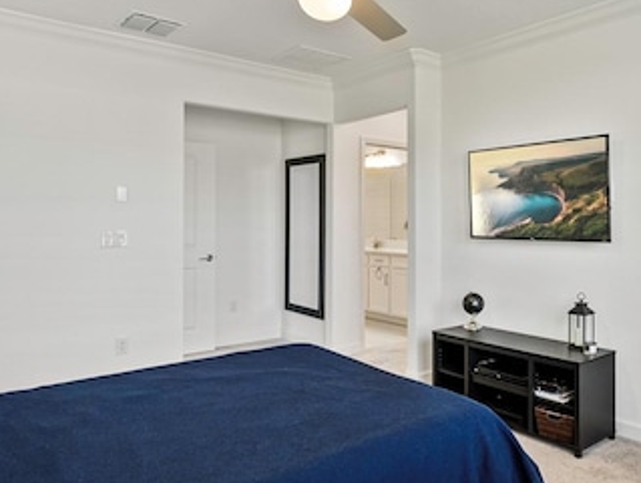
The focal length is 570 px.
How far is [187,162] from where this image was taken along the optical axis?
5573 millimetres

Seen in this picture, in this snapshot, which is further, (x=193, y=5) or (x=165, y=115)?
(x=165, y=115)

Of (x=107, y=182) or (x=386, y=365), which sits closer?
(x=107, y=182)

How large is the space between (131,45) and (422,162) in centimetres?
222

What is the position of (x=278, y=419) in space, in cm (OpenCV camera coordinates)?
(-13, 60, 201)

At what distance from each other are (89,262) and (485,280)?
107 inches

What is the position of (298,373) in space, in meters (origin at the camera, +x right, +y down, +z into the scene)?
(-0.08, 0.57, 2.55)

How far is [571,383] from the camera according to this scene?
310 centimetres

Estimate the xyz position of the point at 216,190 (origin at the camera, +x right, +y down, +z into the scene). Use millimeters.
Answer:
(-955, -501, 5758)

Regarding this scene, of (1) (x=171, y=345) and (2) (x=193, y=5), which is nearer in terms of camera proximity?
(2) (x=193, y=5)

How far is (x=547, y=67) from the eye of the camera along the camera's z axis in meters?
3.52

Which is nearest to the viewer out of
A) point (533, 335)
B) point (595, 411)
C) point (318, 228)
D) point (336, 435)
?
point (336, 435)

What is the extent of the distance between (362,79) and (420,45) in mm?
837

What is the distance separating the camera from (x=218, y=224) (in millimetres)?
5792

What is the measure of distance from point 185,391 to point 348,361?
2.43ft

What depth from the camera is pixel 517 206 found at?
3.71m

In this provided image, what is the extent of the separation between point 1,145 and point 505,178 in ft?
10.6

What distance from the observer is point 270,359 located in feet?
9.23

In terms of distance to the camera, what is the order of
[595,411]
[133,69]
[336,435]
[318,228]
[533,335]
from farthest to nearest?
[318,228] > [133,69] > [533,335] > [595,411] > [336,435]

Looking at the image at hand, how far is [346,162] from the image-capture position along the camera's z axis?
5.37 m

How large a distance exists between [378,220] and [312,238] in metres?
2.00

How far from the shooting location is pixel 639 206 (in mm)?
3011

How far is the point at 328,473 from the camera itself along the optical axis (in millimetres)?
1637
